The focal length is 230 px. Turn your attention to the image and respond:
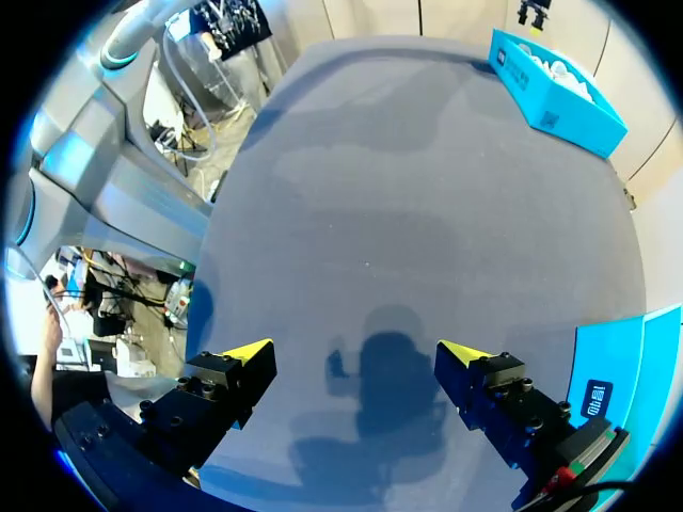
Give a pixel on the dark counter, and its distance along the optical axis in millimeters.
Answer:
(406, 212), 299 millimeters

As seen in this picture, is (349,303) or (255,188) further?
(255,188)

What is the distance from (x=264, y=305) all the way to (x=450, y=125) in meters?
0.441

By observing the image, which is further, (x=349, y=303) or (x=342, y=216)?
(x=342, y=216)

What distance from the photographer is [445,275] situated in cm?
26.7

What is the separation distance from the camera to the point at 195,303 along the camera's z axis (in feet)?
1.049

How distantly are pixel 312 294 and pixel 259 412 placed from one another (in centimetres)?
19.9

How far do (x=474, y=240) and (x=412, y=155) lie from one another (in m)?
0.167

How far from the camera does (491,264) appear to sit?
0.259 meters

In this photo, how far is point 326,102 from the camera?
1.327ft

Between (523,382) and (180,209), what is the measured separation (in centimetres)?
78.0

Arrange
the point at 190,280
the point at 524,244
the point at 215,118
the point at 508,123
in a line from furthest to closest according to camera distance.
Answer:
the point at 215,118 → the point at 190,280 → the point at 508,123 → the point at 524,244

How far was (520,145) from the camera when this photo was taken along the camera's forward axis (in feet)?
0.981

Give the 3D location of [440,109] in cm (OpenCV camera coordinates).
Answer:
(16.8, -30.5, 34.9)

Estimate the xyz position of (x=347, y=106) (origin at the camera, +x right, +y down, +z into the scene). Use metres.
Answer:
(-0.018, -0.328, 0.389)

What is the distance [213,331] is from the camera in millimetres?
299

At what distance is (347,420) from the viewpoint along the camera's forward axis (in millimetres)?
235

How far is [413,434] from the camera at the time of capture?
0.709ft
